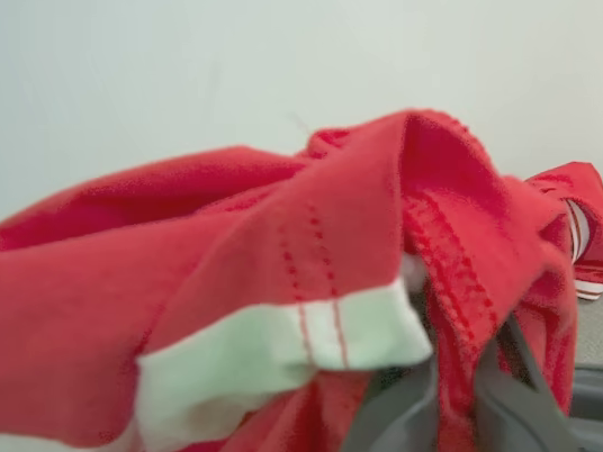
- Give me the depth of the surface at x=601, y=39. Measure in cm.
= 90.4
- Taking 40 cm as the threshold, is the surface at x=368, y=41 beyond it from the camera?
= yes
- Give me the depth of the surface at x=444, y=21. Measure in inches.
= 28.9
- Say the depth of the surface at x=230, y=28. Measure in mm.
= 610
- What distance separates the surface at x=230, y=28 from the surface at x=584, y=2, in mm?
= 603
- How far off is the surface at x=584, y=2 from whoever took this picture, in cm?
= 84.5
